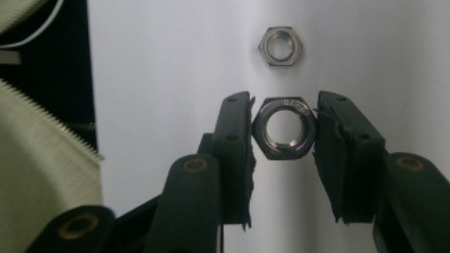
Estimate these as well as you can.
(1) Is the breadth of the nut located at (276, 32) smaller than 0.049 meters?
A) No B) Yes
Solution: B
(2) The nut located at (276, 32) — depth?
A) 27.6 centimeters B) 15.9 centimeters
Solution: B
